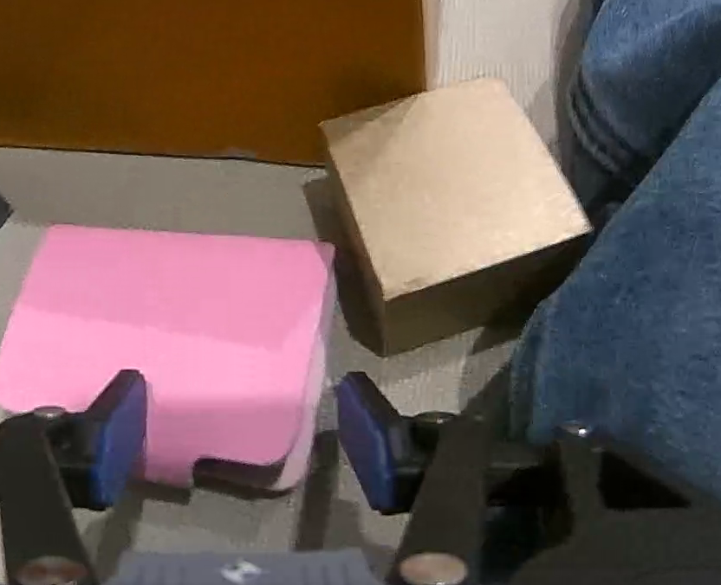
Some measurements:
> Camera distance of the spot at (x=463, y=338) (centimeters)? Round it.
~19 cm
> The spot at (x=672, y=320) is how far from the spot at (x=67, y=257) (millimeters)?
~191 mm
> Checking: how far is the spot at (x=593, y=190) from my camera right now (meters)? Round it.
~0.16 m
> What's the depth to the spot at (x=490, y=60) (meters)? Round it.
~0.25 m
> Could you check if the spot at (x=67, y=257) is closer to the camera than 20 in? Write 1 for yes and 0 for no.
1
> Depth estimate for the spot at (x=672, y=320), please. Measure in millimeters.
~110 mm
